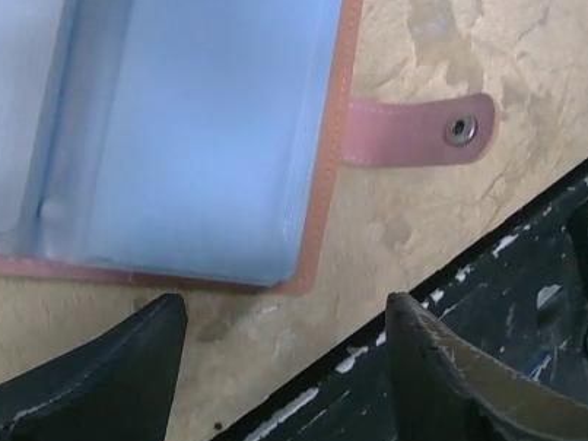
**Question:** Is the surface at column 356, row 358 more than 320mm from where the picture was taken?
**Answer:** no

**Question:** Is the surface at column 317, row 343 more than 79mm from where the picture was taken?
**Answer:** yes

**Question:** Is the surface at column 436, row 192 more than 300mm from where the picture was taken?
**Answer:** no

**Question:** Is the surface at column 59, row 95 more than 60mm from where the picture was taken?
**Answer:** yes

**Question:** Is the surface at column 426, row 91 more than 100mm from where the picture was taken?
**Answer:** yes

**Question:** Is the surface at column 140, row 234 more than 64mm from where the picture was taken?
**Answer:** yes

